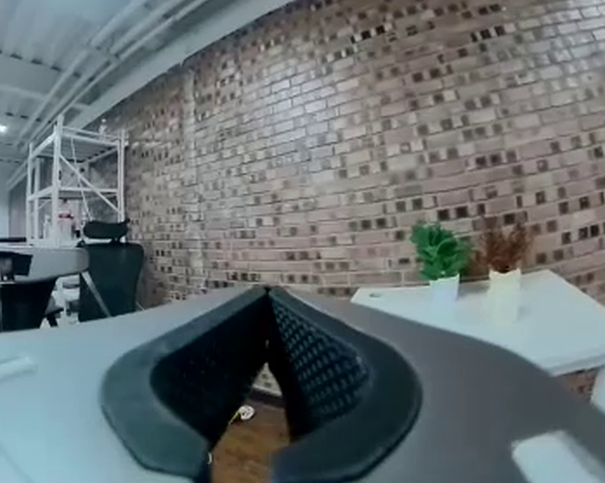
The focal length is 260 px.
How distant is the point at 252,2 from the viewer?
1.188 metres

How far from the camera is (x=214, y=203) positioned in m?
1.521

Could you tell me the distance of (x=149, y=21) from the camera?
1155 mm

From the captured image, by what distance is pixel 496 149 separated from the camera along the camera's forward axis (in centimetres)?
90.6

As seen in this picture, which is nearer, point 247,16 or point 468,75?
point 468,75

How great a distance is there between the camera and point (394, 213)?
44.16 inches

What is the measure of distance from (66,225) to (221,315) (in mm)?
2251

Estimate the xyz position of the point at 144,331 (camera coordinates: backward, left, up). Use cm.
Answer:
(-7.5, 4.7, -3.0)

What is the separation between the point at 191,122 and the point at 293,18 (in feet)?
3.088

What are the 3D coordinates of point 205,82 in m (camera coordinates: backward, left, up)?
(-1.429, 0.634, 1.024)

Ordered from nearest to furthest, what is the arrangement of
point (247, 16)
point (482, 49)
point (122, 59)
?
point (482, 49) < point (247, 16) < point (122, 59)

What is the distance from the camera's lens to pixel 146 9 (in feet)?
4.101

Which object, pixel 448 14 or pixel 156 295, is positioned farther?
pixel 156 295

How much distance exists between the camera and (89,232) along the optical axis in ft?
4.660

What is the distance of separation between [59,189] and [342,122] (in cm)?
196.0

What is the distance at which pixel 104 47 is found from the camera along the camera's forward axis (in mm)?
1337

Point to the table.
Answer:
(531,315)

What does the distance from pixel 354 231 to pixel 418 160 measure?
0.415 meters
